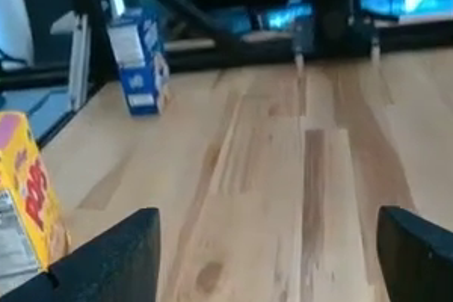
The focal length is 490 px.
What's the box near column 133, row 27's width in centimeters? A rough figure will do. 6
Estimate the physical length of the box near column 133, row 27 from the picture. Give it in centimeters. A rough figure will do. 13
